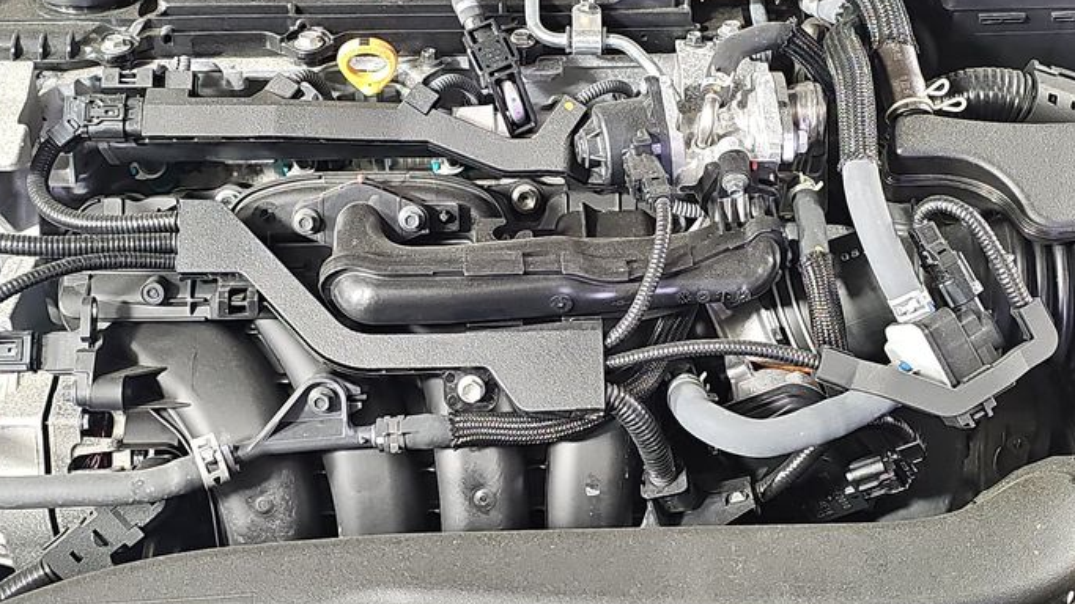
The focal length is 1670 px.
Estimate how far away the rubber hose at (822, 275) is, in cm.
91.2
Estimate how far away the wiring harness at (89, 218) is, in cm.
92.0
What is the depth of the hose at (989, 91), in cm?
93.5
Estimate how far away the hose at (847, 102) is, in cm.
89.0
